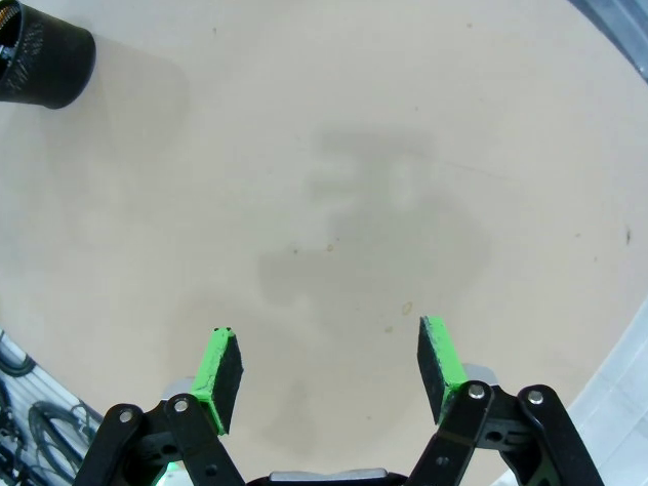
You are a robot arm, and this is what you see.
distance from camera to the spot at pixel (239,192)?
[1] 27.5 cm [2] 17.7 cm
[1] 27.5 cm
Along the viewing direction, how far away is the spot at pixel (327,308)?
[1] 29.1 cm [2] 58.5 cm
[1] 29.1 cm
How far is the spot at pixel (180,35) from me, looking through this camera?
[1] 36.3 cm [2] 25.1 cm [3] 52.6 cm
[2] 25.1 cm
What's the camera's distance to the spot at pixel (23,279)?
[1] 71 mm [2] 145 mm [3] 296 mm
[3] 296 mm
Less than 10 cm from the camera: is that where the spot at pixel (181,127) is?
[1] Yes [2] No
[2] No
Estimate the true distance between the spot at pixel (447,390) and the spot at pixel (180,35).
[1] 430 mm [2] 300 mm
[2] 300 mm
